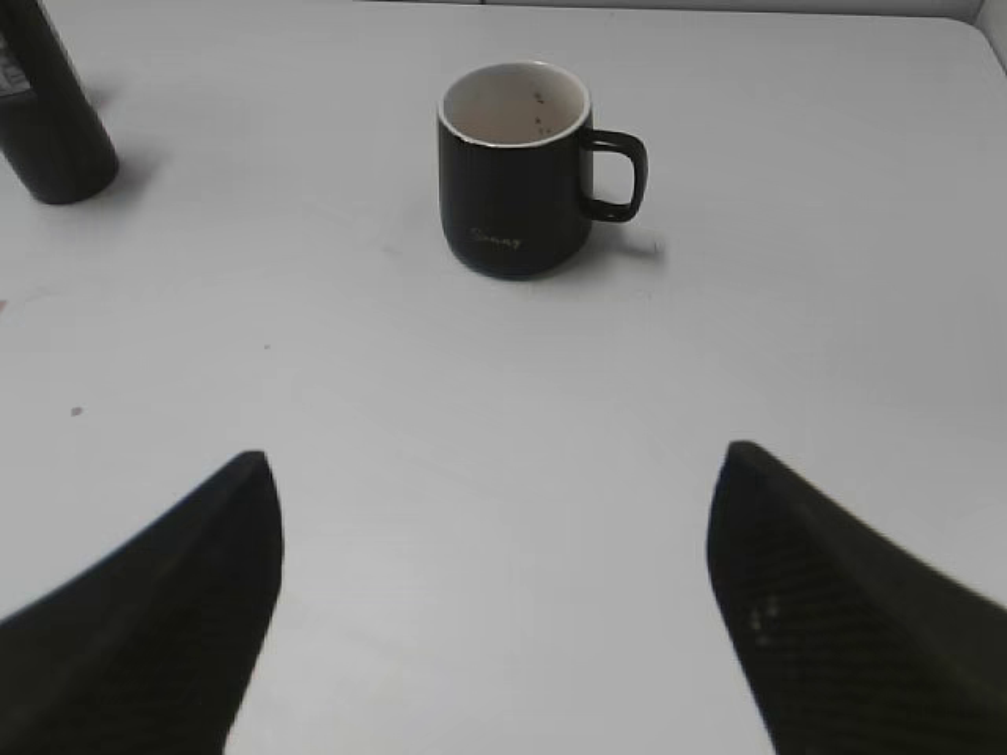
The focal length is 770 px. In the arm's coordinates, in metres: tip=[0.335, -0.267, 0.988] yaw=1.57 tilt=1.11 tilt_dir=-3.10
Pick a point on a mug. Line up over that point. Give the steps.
Mug: pixel (520, 216)
Spot straight below the gripper: below the image
Error right in the image ≈ 0.004 m
Error up in the image ≈ 0.252 m
Image right, in the arm's axes = (cos(yaw), sin(yaw)) = (cos(1.57), sin(1.57)) = (0.001, 1.000)
Image up, in the arm's axes = (-sin(yaw), cos(yaw)) = (-1.000, 0.001)
Move = error right × image right + error up × image up = 0.004 × (0.001, 1.000) + 0.252 × (-1.000, 0.001) = (-0.252, 0.004) m
Goal = tip + move = (0.335, -0.267) + (-0.252, 0.004) = (0.083, -0.263) m
Distance to move = √((-0.252)² + 0.004²) = 0.252 m
Lined up to begin with (within 0.02 m)? 0.252 ≥ 0.02, so no
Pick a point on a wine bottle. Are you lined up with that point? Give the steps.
Wine bottle: pixel (57, 148)
Spot straight below the gripper: below the image
Error right in the image ≈ -0.265 m
Error up in the image ≈ 0.328 m
Image right, in the arm's axes = (cos(yaw), sin(yaw)) = (cos(1.57), sin(1.57)) = (0.001, 1.000)
Image up, in the arm's axes = (-sin(yaw), cos(yaw)) = (-1.000, 0.001)
Move = error right × image right + error up × image up = -0.265 × (0.001, 1.000) + 0.328 × (-1.000, 0.001) = (-0.328, -0.265) m
Goal = tip + move = (0.335, -0.267) + (-0.328, -0.265) = (0.007, -0.532) m
Distance to move = √((-0.328)² + (-0.265)²) = 0.422 m
Lined up (within 0.02 m)? 0.422 ≥ 0.02, so no
